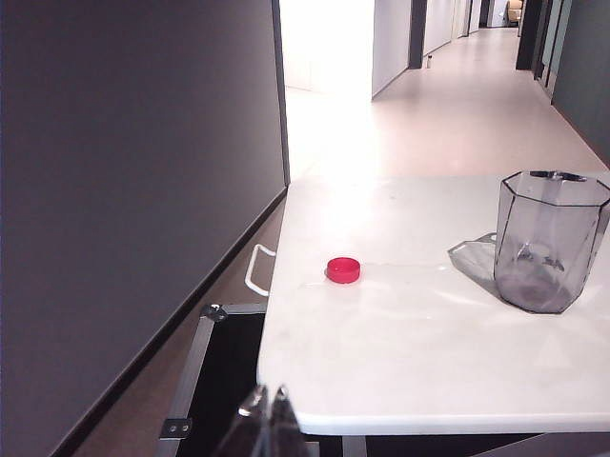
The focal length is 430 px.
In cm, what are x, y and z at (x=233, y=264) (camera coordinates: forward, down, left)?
(207.5, 16.6, 38.5)

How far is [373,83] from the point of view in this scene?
4875 mm

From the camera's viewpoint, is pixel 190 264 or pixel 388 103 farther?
pixel 388 103

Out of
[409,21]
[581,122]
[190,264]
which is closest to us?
[190,264]

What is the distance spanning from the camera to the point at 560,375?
30.8 cm

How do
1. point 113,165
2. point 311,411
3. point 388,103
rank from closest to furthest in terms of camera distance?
point 311,411, point 113,165, point 388,103

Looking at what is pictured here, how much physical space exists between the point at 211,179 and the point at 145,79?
556mm

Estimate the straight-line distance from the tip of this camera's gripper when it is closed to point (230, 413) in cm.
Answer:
56.7

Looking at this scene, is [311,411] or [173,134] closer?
[311,411]

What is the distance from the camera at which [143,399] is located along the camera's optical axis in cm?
135.0

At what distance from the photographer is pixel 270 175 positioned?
8.368 ft

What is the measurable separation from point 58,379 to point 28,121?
63.2 centimetres

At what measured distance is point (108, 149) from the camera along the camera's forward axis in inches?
46.84

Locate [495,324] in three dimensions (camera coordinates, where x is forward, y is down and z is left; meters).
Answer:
(0.360, 0.078, -0.151)

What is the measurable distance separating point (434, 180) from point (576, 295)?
332mm

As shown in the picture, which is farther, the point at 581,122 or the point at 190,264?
the point at 581,122

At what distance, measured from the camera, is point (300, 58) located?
4916mm

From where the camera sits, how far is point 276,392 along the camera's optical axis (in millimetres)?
296

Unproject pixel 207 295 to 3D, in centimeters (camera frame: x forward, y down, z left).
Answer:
(185.1, 28.3, 45.3)

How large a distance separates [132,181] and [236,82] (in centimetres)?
87.9

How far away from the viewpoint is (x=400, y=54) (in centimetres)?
566.3

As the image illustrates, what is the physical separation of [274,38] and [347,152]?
3.877 feet

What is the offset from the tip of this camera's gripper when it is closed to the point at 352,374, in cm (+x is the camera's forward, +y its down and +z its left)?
(22.0, 6.8, -3.8)

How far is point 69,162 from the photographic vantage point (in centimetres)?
105.7

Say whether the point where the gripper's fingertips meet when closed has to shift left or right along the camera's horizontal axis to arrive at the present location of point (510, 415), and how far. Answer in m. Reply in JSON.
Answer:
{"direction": "right", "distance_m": 0.136}

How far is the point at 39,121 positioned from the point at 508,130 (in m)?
3.668

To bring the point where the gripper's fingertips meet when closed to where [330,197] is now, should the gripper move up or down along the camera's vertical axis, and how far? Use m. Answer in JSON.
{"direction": "up", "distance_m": 0.084}
